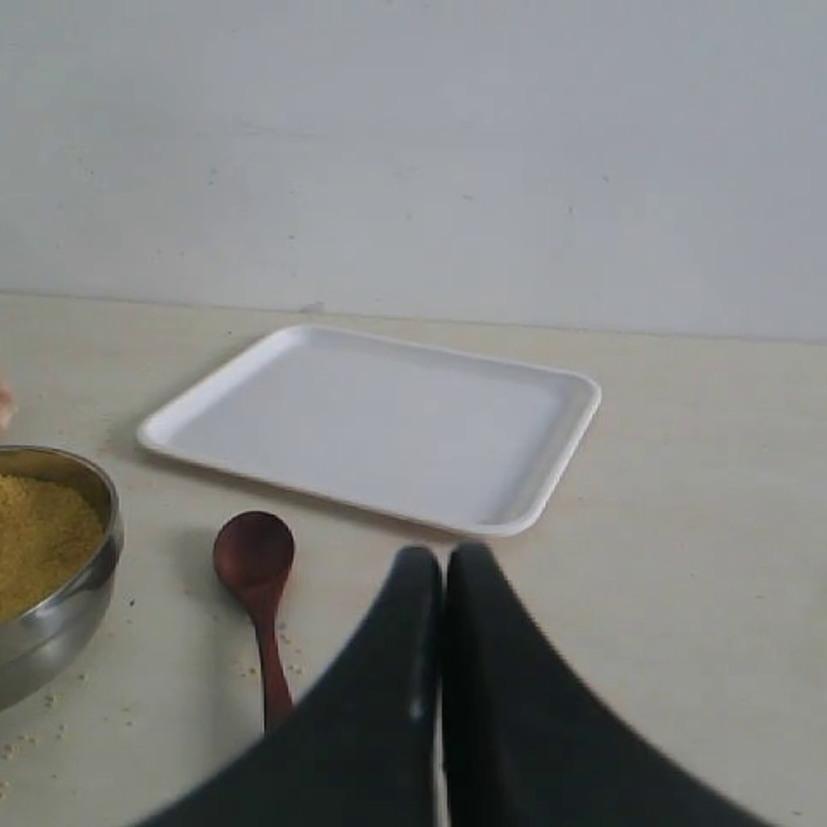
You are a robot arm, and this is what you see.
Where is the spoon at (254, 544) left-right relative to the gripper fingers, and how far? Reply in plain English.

It's 0.094 meters left.

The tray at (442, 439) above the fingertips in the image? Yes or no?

Yes.

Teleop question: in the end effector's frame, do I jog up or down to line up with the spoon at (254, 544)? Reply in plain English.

It's down.

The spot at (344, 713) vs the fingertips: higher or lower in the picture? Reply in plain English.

The spot at (344, 713) is lower in the picture.

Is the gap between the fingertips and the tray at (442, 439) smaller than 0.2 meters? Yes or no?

No

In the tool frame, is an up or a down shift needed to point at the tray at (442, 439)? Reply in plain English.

Shift down.

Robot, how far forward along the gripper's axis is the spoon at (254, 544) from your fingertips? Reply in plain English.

Close to 0.273 meters.

